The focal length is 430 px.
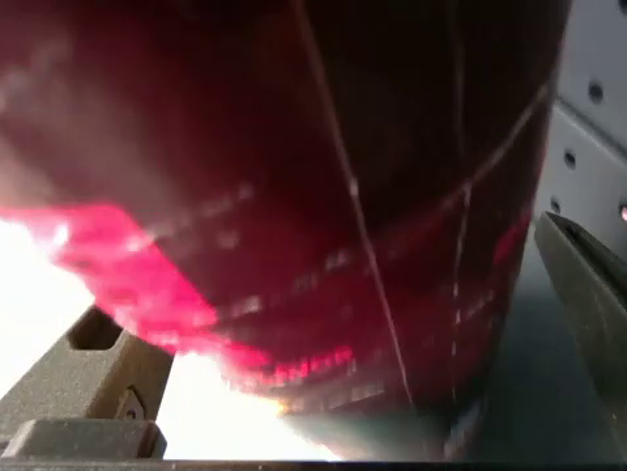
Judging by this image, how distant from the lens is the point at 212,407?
18.1cm

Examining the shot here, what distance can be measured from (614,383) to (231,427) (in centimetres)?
13.9

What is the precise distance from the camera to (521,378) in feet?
0.52

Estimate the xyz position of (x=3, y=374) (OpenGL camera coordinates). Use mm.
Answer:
(-149, -67, -218)

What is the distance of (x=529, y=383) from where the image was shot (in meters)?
0.16

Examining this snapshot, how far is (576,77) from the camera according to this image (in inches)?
5.17

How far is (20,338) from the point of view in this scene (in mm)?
228

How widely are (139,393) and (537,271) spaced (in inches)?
6.11

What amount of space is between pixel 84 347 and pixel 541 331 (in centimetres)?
15.7

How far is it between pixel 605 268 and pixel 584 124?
6.9 cm

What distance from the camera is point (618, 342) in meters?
0.08

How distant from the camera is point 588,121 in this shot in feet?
0.44

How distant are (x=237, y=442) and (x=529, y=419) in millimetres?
112

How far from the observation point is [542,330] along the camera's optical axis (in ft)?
0.54

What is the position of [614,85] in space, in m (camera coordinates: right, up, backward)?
(0.088, 0.044, -0.118)

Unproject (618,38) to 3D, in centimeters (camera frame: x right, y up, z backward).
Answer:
(8.4, 5.5, -11.2)

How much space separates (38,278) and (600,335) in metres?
0.27

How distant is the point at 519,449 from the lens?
0.488ft
